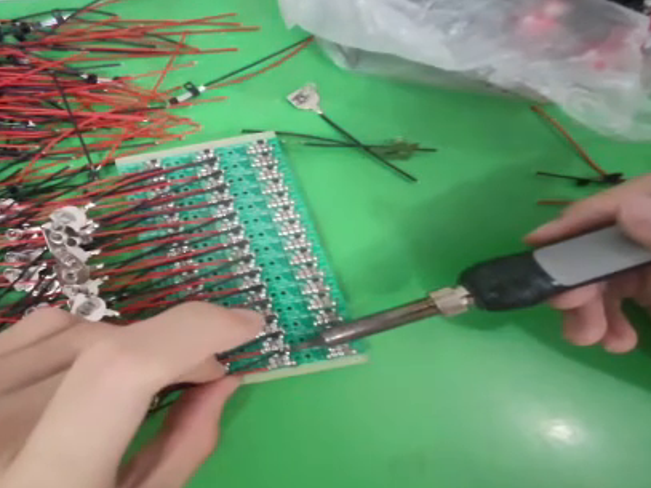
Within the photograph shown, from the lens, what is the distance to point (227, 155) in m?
0.211

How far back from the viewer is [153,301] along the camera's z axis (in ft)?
0.618

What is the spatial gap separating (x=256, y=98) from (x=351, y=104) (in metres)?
0.044

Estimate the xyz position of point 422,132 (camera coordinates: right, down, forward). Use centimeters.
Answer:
(4.0, -6.6, 25.0)

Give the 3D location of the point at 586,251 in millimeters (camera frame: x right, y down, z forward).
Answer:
(76, 3, 186)

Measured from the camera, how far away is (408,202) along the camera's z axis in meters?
0.239

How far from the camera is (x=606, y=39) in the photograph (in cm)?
21.1

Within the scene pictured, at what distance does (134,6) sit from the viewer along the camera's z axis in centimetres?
22.8

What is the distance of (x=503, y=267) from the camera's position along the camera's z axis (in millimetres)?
190

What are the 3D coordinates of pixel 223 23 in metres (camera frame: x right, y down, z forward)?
(-0.048, -0.138, 0.235)

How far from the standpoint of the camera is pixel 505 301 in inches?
7.34

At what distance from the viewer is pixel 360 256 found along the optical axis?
0.748 feet

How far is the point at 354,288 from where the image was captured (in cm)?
22.4
